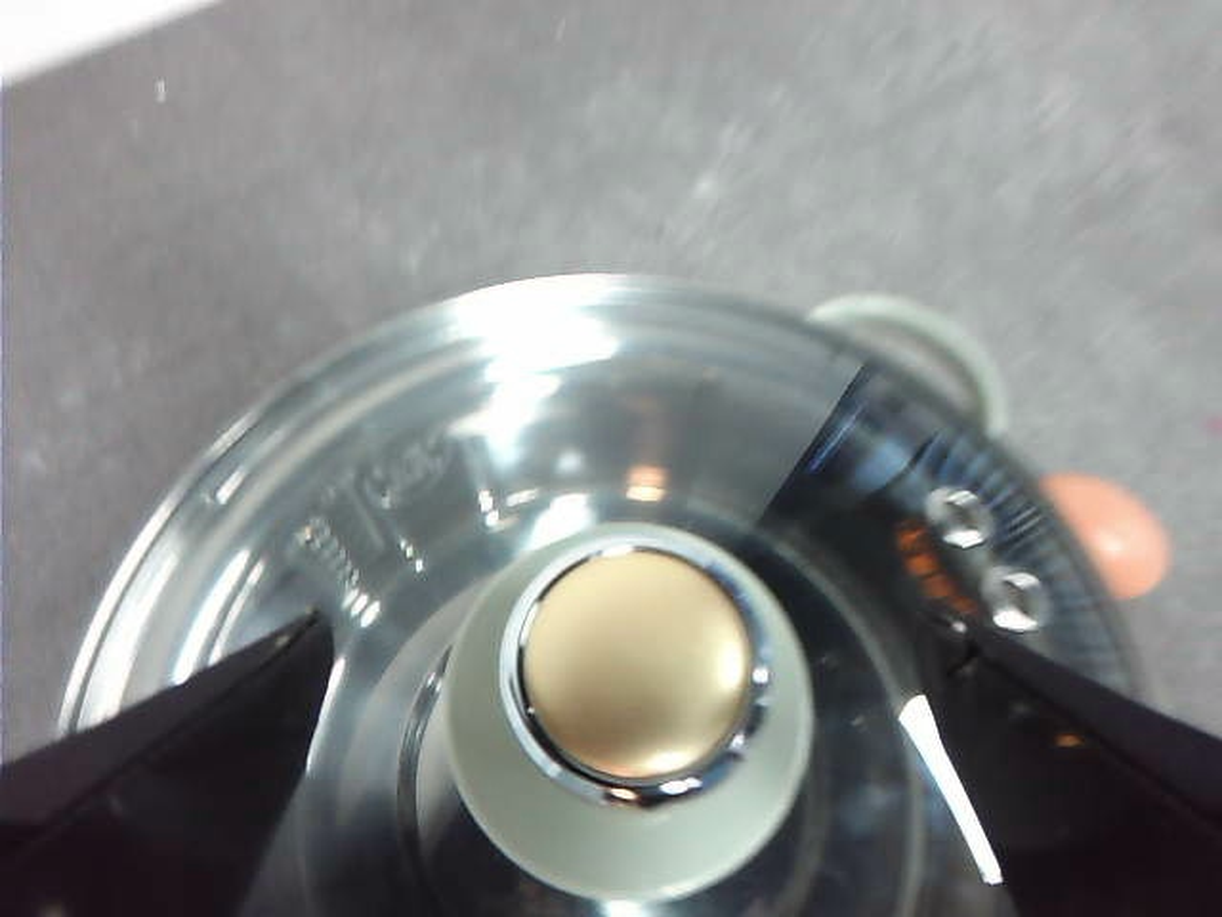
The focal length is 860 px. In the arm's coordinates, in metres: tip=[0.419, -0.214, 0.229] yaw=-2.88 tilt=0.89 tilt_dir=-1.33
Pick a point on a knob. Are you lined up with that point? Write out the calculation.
Knob: at (638, 717)
Where the gripper would land, going straight down: (623, 667)
Error right in the picture ~ 0.002 m
Error up in the picture ~ -0.008 m
Picture right, in the arm's axes = (cos(yaw), sin(yaw)) = (cos(-2.88), sin(-2.88)) = (-0.966, -0.259)
Picture up, in the arm's axes = (-sin(yaw), cos(yaw)) = (0.259, -0.966)
Move = error right * picture right + error up * picture up = 0.002 * (-0.966, -0.259) + (-0.008) * (0.259, -0.966) = (-0.004, 0.007) m
Target = tip + move = (0.419, -0.214) + (-0.004, 0.007) = (0.415, -0.207) m
Length of the move = sqrt((-0.004)**2 + 0.007**2) = 0.008 m
Lined up (within 0.02 m)? 0.008 < 0.02, so yes
